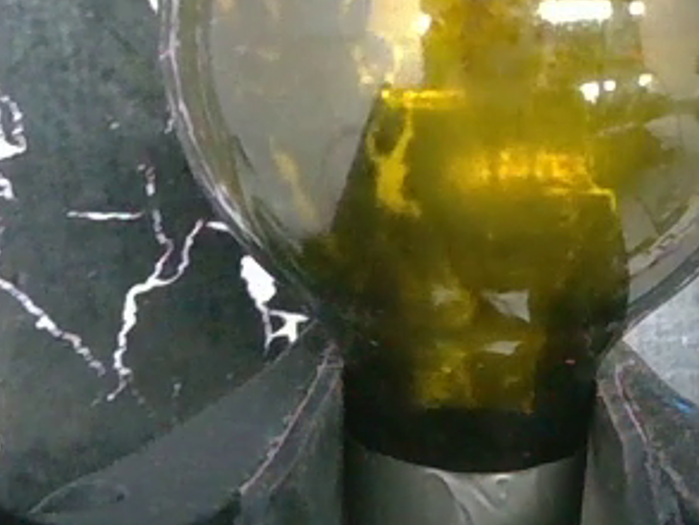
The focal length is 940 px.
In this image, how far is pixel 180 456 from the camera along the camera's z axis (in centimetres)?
8.9

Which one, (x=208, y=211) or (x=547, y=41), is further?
(x=208, y=211)

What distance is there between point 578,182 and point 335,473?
0.146 ft

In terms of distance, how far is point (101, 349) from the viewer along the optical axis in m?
0.235

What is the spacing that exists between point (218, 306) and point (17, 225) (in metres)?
0.049

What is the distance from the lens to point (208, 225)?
228 mm

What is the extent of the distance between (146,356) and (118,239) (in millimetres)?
30

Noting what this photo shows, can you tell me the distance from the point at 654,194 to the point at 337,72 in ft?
0.105

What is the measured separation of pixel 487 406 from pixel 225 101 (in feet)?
0.134

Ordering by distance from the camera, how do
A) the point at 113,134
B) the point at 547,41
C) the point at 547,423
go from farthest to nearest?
the point at 113,134
the point at 547,423
the point at 547,41

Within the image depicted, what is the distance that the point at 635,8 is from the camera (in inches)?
3.09

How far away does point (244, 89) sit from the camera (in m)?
0.089

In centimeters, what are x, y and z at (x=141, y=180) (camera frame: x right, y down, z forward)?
(-4.7, -1.9, 22.4)

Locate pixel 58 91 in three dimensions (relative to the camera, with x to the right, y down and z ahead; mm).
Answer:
(-65, -39, 219)

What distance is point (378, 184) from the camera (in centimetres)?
8.5

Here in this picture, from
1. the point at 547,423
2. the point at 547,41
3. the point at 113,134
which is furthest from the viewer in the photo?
the point at 113,134

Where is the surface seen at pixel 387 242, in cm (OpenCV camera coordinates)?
(0.4, -0.2, 8.8)

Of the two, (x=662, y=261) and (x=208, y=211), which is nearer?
(x=662, y=261)

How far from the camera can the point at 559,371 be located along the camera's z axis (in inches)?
3.85

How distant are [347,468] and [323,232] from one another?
0.122 feet

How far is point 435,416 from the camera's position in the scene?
0.099 meters

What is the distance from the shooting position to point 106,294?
0.232m
